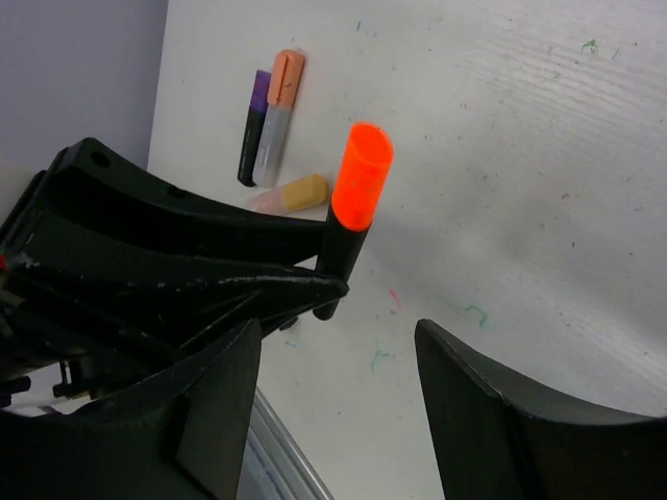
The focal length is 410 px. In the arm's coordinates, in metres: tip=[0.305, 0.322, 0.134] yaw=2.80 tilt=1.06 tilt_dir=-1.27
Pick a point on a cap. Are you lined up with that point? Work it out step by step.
Cap: at (369, 151)
Going straight down, the gripper lands at: (496, 272)
Offset right in the picture ≈ 0.009 m (measured parallel to the ground, though from here the point appears left of the landing spot)
Offset up in the picture ≈ 0.054 m
Picture right, in the arm's axes = (cos(yaw), sin(yaw)) = (cos(2.80), sin(2.80)) = (-0.942, 0.335)
Picture up, in the arm's axes = (-sin(yaw), cos(yaw)) = (-0.335, -0.942)
Move = offset right × picture right + offset up × picture up = 0.009 × (-0.942, 0.335) + 0.054 × (-0.335, -0.942) = (-0.027, -0.048) m
Target = tip + move = (0.305, 0.322) + (-0.027, -0.048) = (0.278, 0.274) m
Distance to move = √((-0.027)² + (-0.048)²) = 0.055 m
Lined up (within 0.02 m)? 0.055 ≥ 0.02, so no
